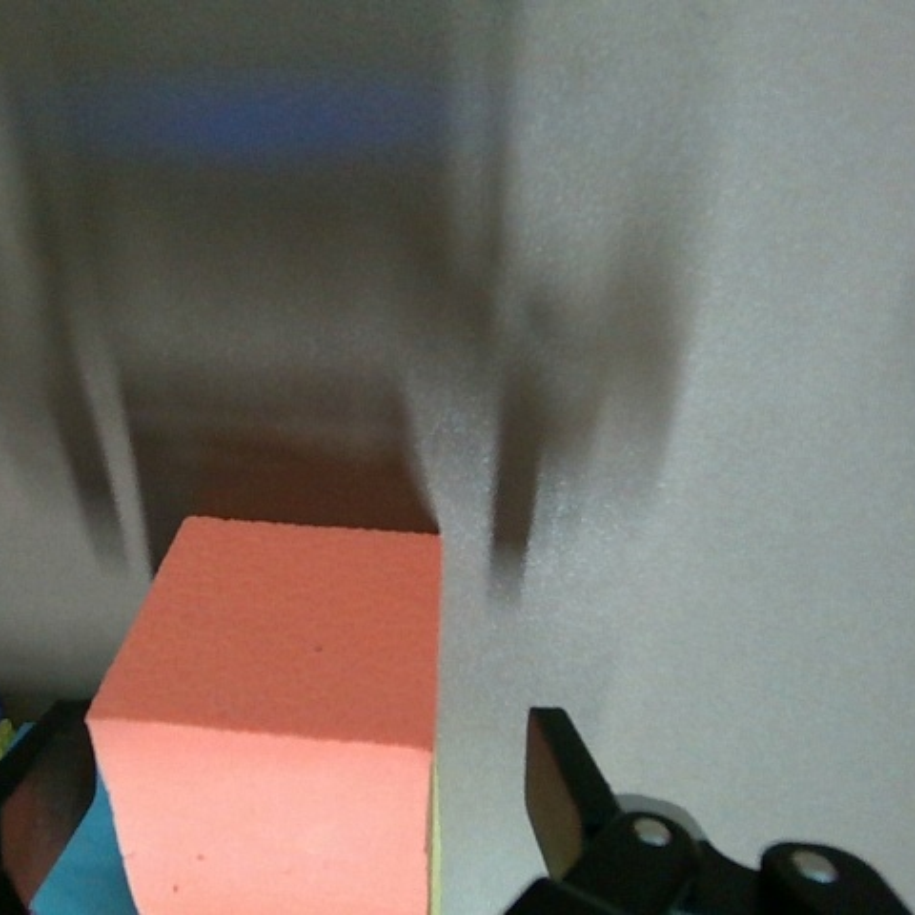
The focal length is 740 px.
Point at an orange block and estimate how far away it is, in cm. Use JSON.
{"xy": [265, 706], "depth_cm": 12.2}
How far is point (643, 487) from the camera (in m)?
0.153
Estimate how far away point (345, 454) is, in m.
0.157
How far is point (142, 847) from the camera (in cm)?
13.7
